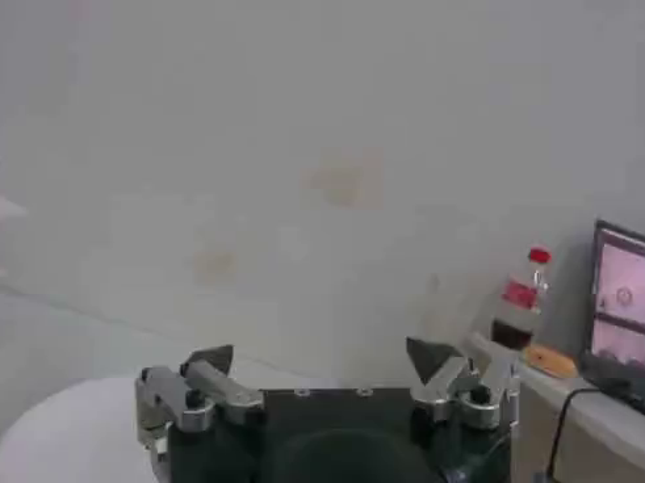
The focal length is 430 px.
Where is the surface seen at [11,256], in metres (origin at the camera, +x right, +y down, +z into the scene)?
(-0.499, 0.024, 0.657)

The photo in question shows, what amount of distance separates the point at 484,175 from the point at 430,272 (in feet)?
0.600

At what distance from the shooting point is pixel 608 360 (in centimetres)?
70.0

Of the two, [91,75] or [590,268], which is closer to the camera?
[91,75]

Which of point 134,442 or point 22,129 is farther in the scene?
point 22,129

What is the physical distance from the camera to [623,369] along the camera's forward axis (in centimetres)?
69.5

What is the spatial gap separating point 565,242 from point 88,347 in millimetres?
775

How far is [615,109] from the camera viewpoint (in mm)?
729

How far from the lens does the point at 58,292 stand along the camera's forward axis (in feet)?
2.200

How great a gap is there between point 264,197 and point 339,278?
0.182 metres

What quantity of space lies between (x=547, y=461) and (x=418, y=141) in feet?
1.561

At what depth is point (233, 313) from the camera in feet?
2.317

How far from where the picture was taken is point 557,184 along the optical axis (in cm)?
73.6

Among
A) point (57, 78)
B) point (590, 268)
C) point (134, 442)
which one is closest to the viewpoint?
point (134, 442)

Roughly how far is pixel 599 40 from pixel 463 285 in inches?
17.76

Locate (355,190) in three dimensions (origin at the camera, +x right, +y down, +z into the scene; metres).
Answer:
(0.052, -0.082, 0.702)

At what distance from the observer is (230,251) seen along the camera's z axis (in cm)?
69.4

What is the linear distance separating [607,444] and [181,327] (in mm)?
589

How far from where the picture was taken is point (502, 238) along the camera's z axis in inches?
29.05

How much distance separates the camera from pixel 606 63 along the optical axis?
715mm

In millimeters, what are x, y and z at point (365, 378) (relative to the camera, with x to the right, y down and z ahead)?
(74, 237, 741)

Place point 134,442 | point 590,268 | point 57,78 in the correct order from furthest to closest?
point 590,268 > point 57,78 > point 134,442

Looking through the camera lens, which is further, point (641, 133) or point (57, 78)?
point (641, 133)
